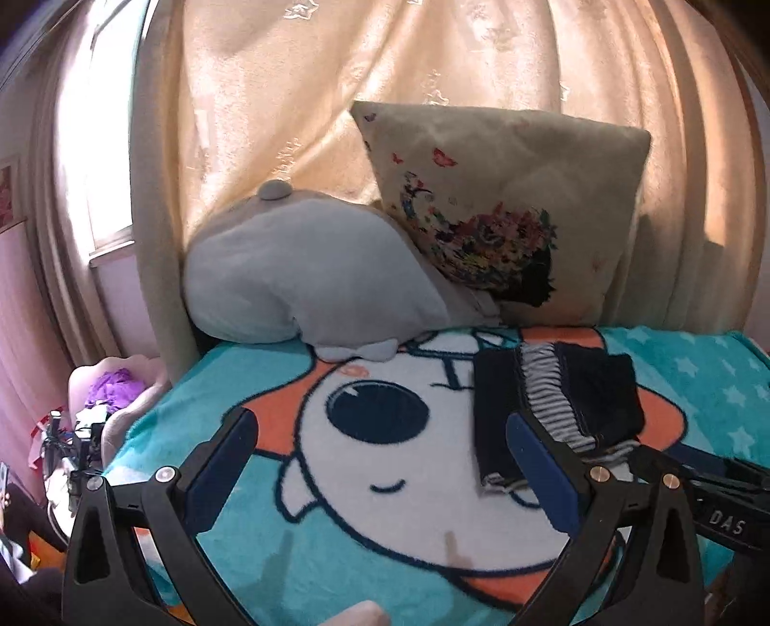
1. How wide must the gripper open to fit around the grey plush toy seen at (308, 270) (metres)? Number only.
0.197
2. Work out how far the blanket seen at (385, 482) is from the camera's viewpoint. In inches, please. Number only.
8.1
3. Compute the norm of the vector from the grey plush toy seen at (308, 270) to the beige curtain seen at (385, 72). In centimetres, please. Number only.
36.2
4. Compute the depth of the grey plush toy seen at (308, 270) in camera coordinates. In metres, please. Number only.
0.327
